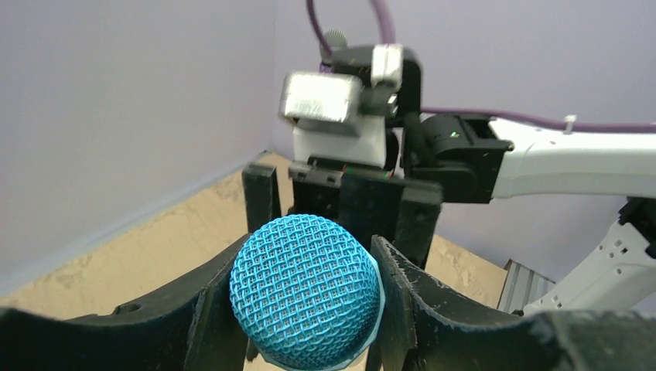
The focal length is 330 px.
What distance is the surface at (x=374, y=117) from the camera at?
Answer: Depth: 7.4 inches.
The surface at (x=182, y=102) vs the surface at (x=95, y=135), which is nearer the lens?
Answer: The surface at (x=95, y=135) is nearer the lens.
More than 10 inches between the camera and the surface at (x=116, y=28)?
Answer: yes
